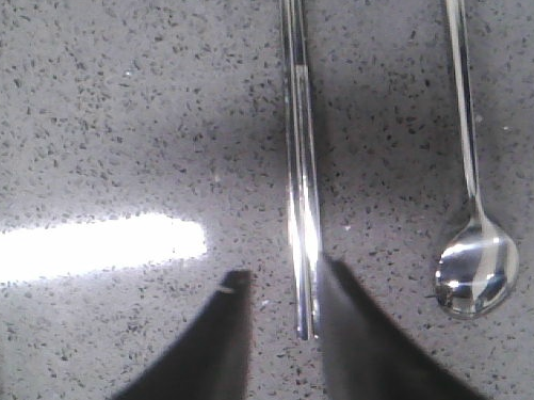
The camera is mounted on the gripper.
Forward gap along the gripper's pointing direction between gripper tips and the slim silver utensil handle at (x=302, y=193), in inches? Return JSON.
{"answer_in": 4.1}
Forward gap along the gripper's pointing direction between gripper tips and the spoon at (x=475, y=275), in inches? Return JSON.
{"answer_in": 3.9}
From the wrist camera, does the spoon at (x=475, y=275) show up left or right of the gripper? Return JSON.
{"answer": "right"}
